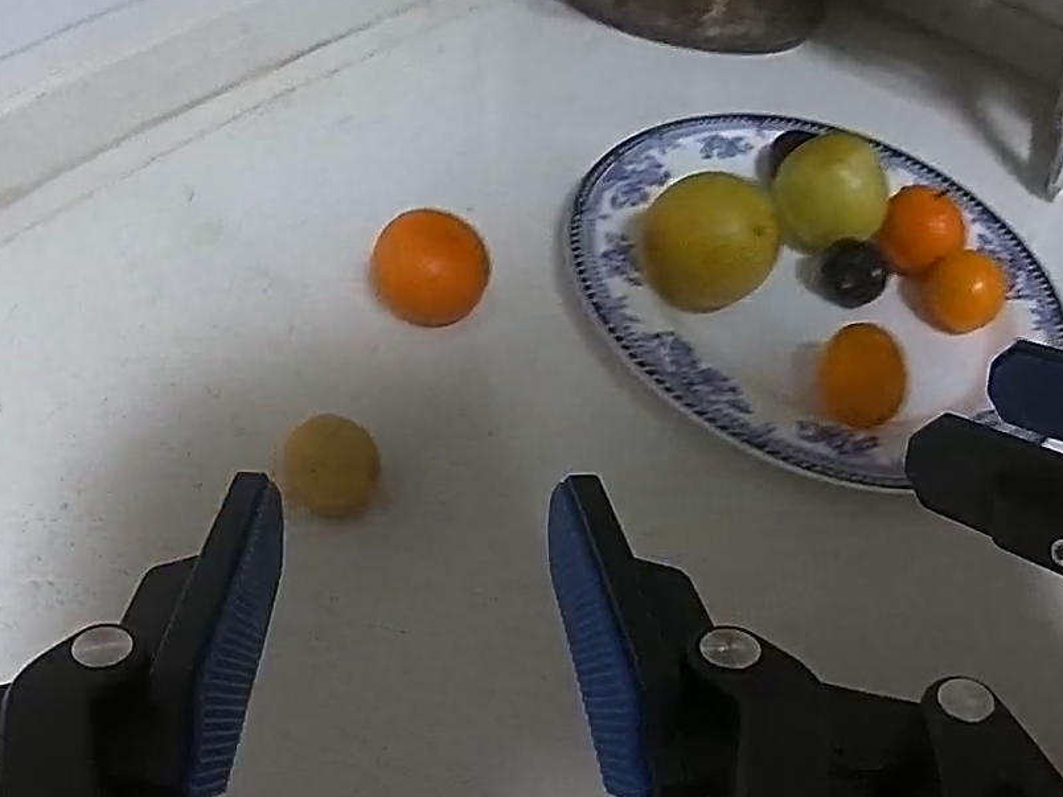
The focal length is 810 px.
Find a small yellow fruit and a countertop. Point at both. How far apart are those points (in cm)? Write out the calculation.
Small yellow fruit: at (333, 467), depth ≈ 21.3 cm
Countertop: at (29, 424), depth ≈ 24.8 cm
Offset in the image plane ≈ 10.8 cm
Depth offset = 24.8 - 21.3 = 3.5 cm
Straight-line distance = sqrt(offset in the image plane^2 + depth offset^2) = sqrt(10.8^2 + 3.5^2) = 11.4 cm
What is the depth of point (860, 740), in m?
0.061
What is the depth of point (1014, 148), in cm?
38.4
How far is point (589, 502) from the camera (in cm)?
10.5
